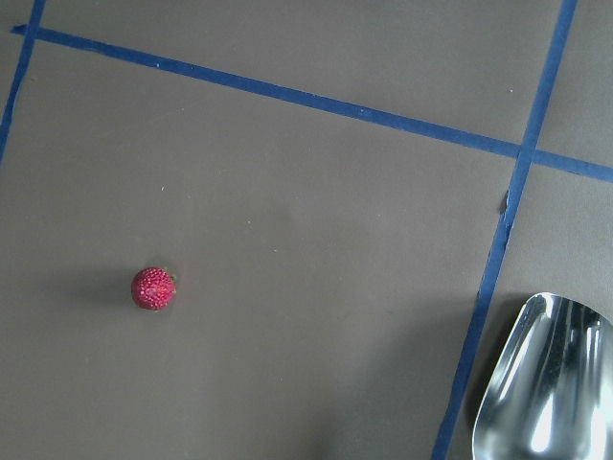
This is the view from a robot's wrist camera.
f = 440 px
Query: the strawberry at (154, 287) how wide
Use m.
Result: 0.031 meters.
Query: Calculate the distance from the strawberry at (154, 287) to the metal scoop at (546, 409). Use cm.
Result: 28.2 centimeters.
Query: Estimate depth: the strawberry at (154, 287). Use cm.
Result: 32.0 centimeters.
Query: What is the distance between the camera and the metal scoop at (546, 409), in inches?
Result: 11.6 inches.
